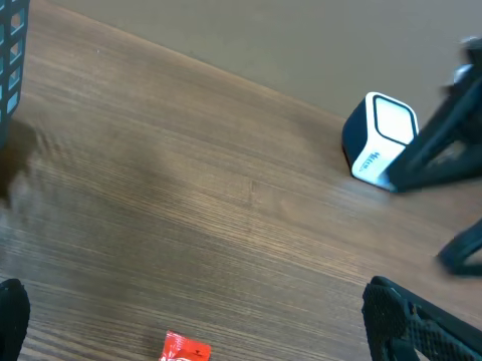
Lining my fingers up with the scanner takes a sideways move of 25.0 centimeters right.
